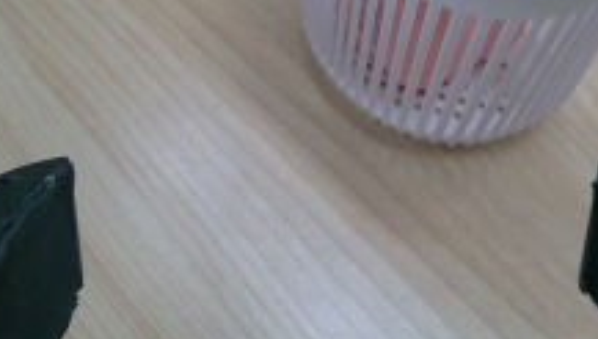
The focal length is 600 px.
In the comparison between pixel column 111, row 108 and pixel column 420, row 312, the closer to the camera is pixel column 420, row 312.
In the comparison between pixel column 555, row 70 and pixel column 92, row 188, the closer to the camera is pixel column 555, row 70.
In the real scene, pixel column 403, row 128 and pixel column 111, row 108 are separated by 122 millimeters, point to point.
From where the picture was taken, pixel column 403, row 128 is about 236 millimeters away.
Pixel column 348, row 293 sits 211 millimeters from the camera.
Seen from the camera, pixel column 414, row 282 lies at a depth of 214 millimeters.
